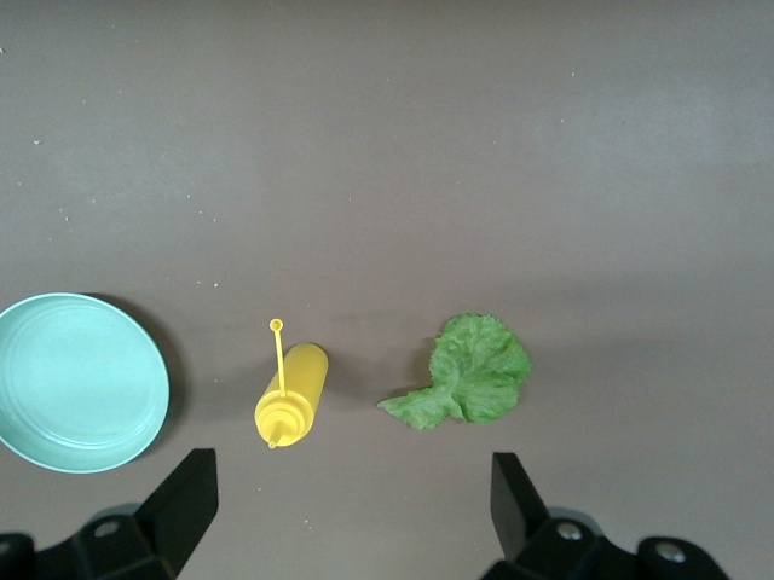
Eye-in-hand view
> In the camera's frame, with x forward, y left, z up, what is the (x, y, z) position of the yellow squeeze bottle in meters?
(0.367, 0.082, -0.093)
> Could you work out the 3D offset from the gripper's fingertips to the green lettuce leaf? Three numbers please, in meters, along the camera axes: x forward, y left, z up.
(0.348, -0.109, -0.018)
